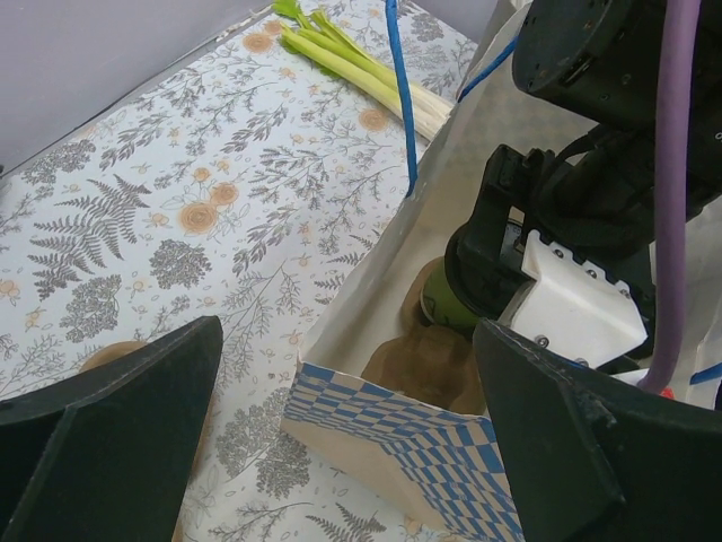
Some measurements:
Which is the closer of the two, point (x=551, y=384) or the bag at (x=384, y=424)?
point (x=551, y=384)

Verify: point (x=543, y=459) has smaller depth from the camera than point (x=132, y=130).
yes

Checking: how far is point (x=246, y=93) from my camera right now?
about 0.57 m

distance from camera to point (x=183, y=204)?
about 0.49 m

In this photo, does point (x=63, y=436) lie less than 0.03 m from the point the shot was taken from?
no

Judging from the image, how far is the bag at (x=384, y=424) from point (x=183, y=204)?
about 0.37 m

distance from camera to point (x=80, y=424)?
about 0.07 m

